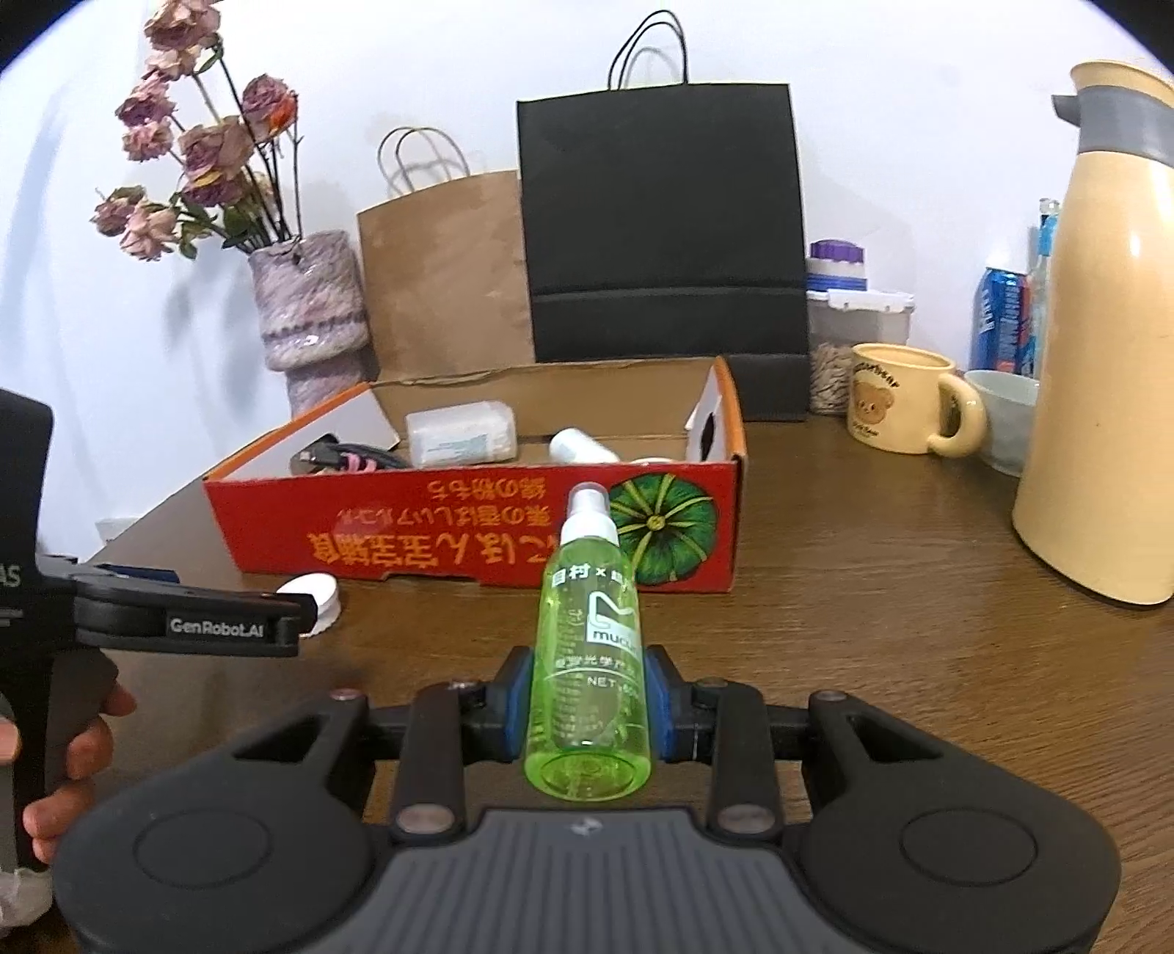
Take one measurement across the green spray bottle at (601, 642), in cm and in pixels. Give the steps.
True size ≈ 2.7 cm
Endpoints: (536, 642), (640, 642)
Size in the image = 640 − 536 = 104 px
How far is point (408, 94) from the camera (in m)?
0.48
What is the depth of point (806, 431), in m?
0.47
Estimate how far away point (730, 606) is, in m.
0.26
